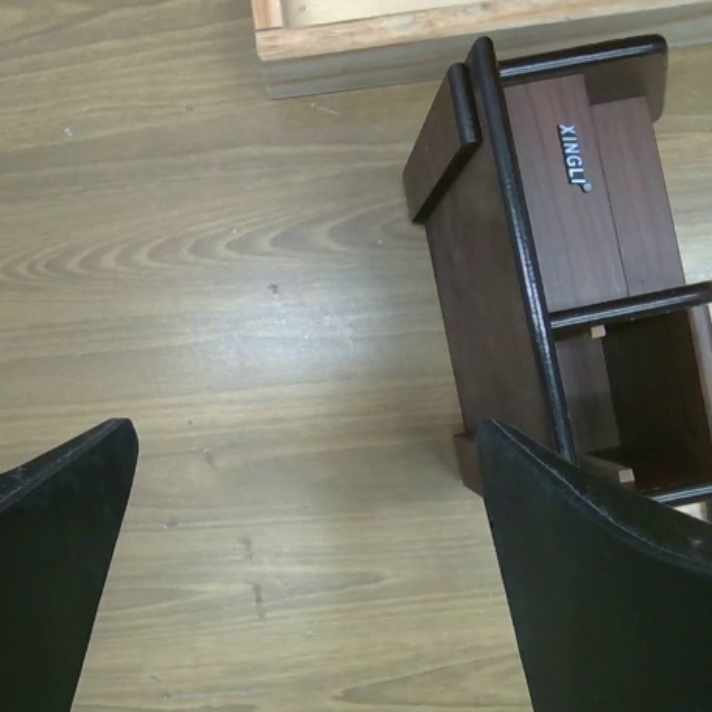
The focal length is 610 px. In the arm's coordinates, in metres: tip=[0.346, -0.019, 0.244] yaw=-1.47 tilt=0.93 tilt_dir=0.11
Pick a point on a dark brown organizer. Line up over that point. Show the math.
Dark brown organizer: at (580, 332)
Spot straight below the gripper: (326, 404)
Gap right in the picture ≈ 0.106 m
Gap up in the picture ≈ 0.033 m
Picture right, in the arm's axes = (cos(yaw), sin(yaw)) = (cos(-1.47), sin(-1.47)) = (0.101, -0.995)
Picture up, in the arm's axes = (-sin(yaw), cos(yaw)) = (0.995, 0.101)
Move = gap right × picture right + gap up × picture up = 0.106 × (0.101, -0.995) + 0.033 × (0.995, 0.101) = (0.044, -0.102) m
Target = tip + move = (0.346, -0.019) + (0.044, -0.102) = (0.390, -0.121) m
Distance to move = √(0.044² + (-0.102)²) = 0.111 m
Lined up to begin with (within 0.02 m)? 0.111 ≥ 0.02, so no
